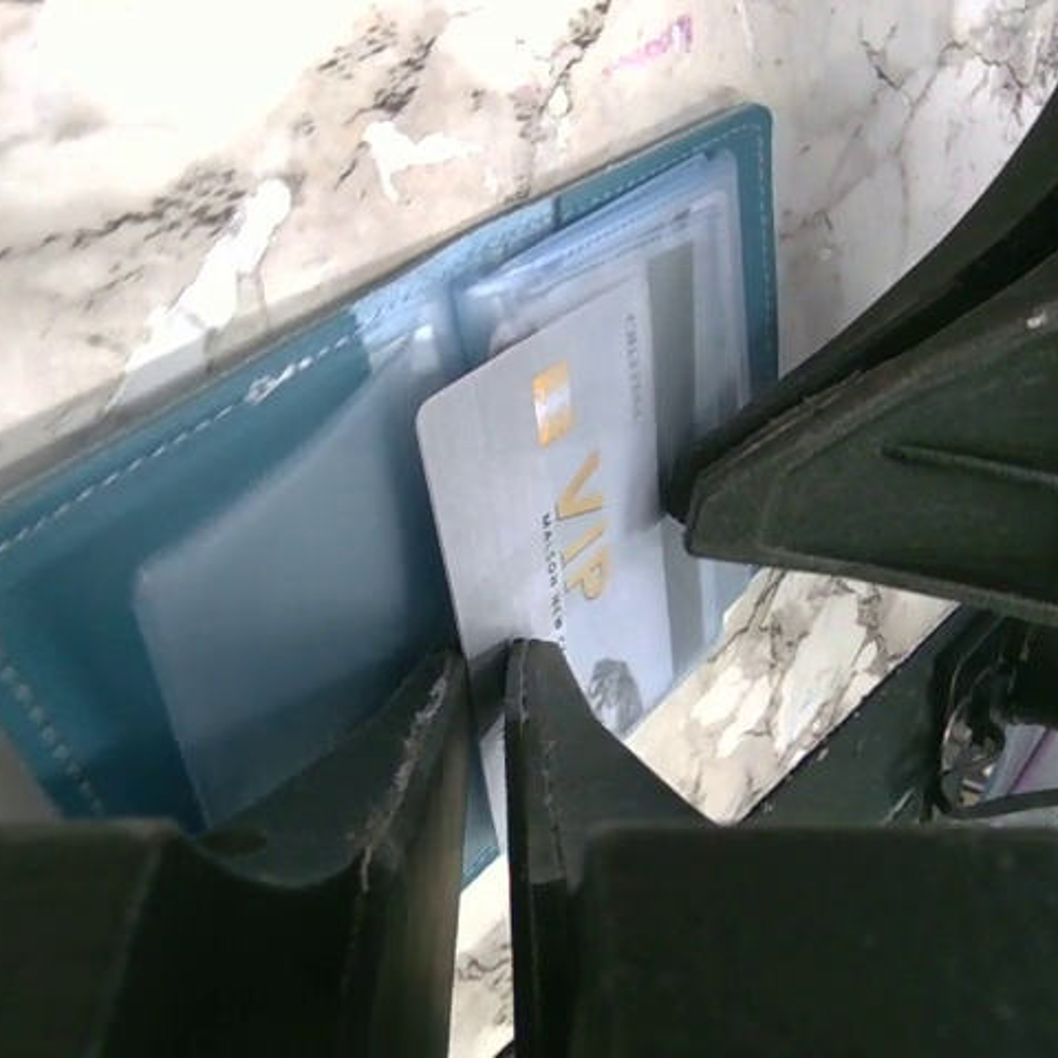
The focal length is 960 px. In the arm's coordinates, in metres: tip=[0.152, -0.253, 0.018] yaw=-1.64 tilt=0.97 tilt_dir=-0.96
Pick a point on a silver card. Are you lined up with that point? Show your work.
Silver card: at (565, 508)
Where the gripper would land, going straight down: (471, 651)
Gap right in the image ≈ 0.019 m
Gap up in the image ≈ 0.020 m
Image right, in the arm's axes = (cos(yaw), sin(yaw)) = (cos(-1.64), sin(-1.64)) = (-0.069, -0.998)
Image up, in the arm's axes = (-sin(yaw), cos(yaw)) = (0.998, -0.069)
Move = gap right · image right + gap up · image up = 0.019 · (-0.069, -0.998) + 0.020 · (0.998, -0.069) = (0.019, -0.020) m
Goal = tip + move = (0.152, -0.253) + (0.019, -0.020) = (0.171, -0.273) m
Distance to move = √(0.019² + (-0.020)²) = 0.028 m
Lined up (within 0.02 m)? 0.028 ≥ 0.02, so no
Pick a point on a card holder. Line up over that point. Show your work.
Card holder: at (148, 574)
Where the gripper would land, going straight down: (471, 651)
Gap right in the image ≈ -0.050 m
Gap up in the image ≈ 0.027 m
Image right, in the arm's axes = (cos(yaw), sin(yaw)) = (cos(-1.64), sin(-1.64)) = (-0.069, -0.998)
Image up, in the arm's axes = (-sin(yaw), cos(yaw)) = (0.998, -0.069)
Move = gap right · image right + gap up · image up = -0.050 · (-0.069, -0.998) + 0.027 · (0.998, -0.069) = (0.030, 0.048) m
Goal = tip + move = (0.152, -0.253) + (0.030, 0.048) = (0.182, -0.205) m
Distance to move = √(0.030² + 0.048²) = 0.057 m
Lined up before moving (within 0.02 m)? 0.057 ≥ 0.02, so no
